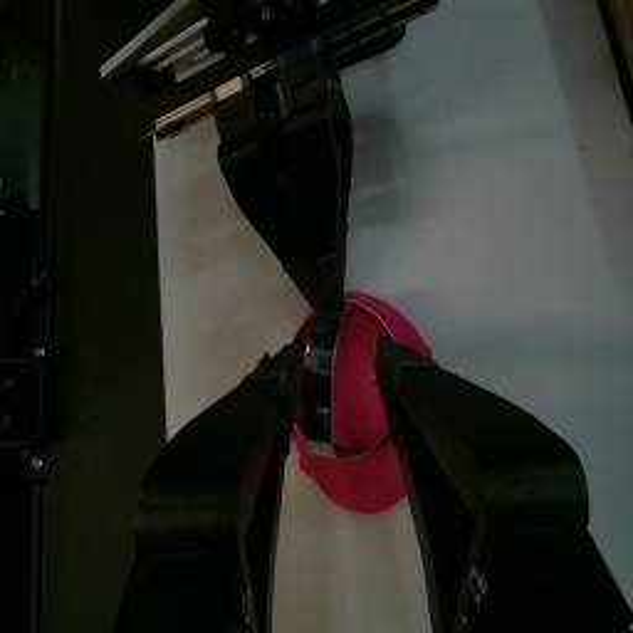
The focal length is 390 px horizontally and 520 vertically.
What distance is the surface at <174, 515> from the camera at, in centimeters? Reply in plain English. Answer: Relative to the camera, the surface at <174, 515> sits at a depth of 7.0 centimeters.
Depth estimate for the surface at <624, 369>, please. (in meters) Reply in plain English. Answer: The surface at <624, 369> lies at roughly 0.185 meters from the camera.
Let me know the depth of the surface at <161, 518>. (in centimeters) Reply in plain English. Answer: The surface at <161, 518> has a depth from the camera of 7.0 centimeters.
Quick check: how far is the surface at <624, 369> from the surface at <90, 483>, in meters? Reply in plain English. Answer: The vector from the surface at <624, 369> to the surface at <90, 483> has a length of 0.318 meters.
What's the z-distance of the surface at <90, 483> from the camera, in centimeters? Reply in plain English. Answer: The surface at <90, 483> is at a depth of 26.0 centimeters.
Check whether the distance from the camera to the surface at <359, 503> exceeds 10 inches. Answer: No
